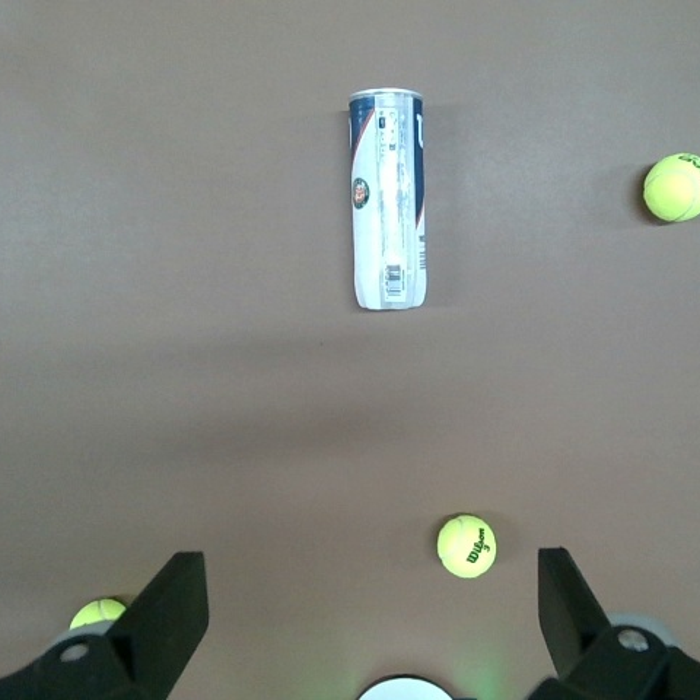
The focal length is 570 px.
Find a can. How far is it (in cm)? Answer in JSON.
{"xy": [385, 117], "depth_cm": 53.2}
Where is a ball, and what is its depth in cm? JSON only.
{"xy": [680, 183], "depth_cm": 55.2}
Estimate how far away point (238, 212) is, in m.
0.623
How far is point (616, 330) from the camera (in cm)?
63.7
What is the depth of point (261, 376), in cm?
65.9
